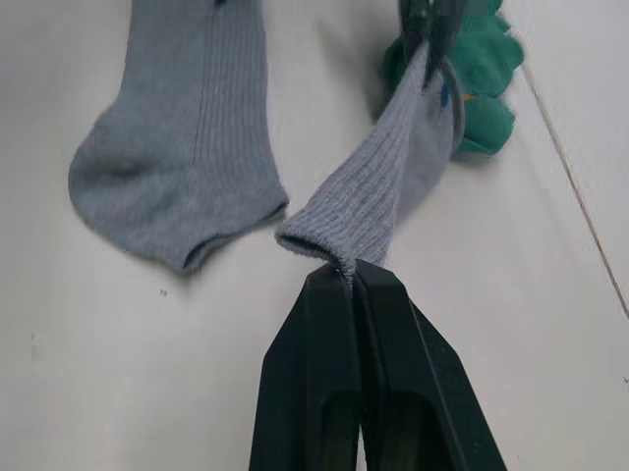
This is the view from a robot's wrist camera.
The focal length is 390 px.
**Question:** Taking the point at column 375, row 166 as the closer one, how much farther is the point at column 252, row 43? Tell me briefly.
**Answer:** Approximately 0.109 meters.

**Question:** Taking the point at column 70, row 248 as the closer one, how much farther is the point at column 288, row 156? Tell me briefly.
**Answer:** Approximately 0.051 meters.

**Question:** Taking the point at column 333, row 289 as the closer one, how much farther is the point at column 223, row 164? Tell me briefly.
**Answer:** Approximately 0.116 meters.

**Question:** is the point at column 93, row 141 closer than 0.07 meters to the camera
**Answer:** No

